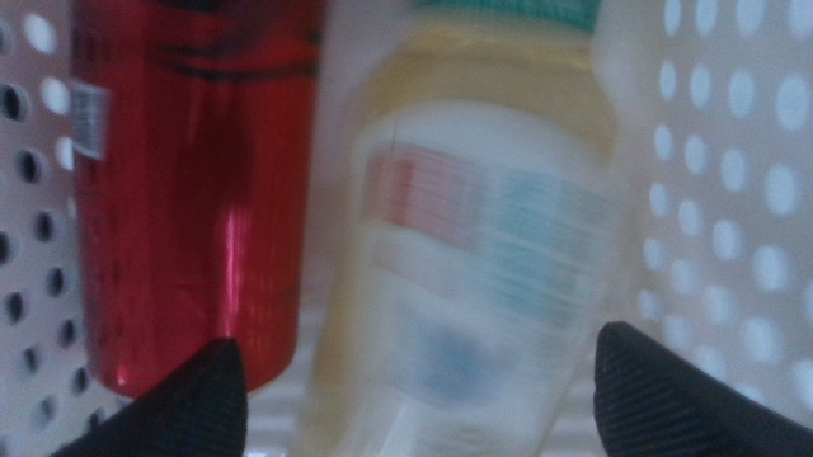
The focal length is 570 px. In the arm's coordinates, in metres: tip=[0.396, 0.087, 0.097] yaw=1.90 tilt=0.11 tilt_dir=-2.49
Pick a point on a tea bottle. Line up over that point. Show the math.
Tea bottle: pixel (469, 253)
Going straight down, the gripper lands at: (426, 269)
Offset right in the image ≈ 0.013 m
Offset up in the image ≈ 0.005 m
Image right, in the arm's axes = (cos(yaw), sin(yaw)) = (cos(1.90), sin(1.90)) = (-0.323, 0.946)
Image up, in the arm's axes = (-sin(yaw), cos(yaw)) = (-0.946, -0.323)
Move = offset right · image right + offset up · image up = 0.013 · (-0.323, 0.946) + 0.005 · (-0.946, -0.323) = (-0.009, 0.011) m
Target = tip + move = (0.396, 0.087) + (-0.009, 0.011) = (0.387, 0.098) m
Length of the move = √((-0.009)² + 0.011²) = 0.014 m
Lined up to begin with (within 0.02 m)? 0.014 < 0.02, so yes
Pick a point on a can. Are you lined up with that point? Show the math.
Can: pixel (191, 191)
Going straight down, the gripper lands at: (426, 269)
Offset right in the image ≈ -0.064 m
Offset up in the image ≈ 0.031 m
Image right, in the arm's axes = (cos(yaw), sin(yaw)) = (cos(1.90), sin(1.90)) = (-0.323, 0.946)
Image up, in the arm's axes = (-sin(yaw), cos(yaw)) = (-0.946, -0.323)
Move = offset right · image right + offset up · image up = -0.064 · (-0.323, 0.946) + 0.031 · (-0.946, -0.323) = (-0.009, -0.071) m
Target = tip + move = (0.396, 0.087) + (-0.009, -0.071) = (0.387, 0.016) m
Length of the move = √((-0.009)² + (-0.071)²) = 0.072 m
Lined up (within 0.02 m)? 0.072 ≥ 0.02, so no
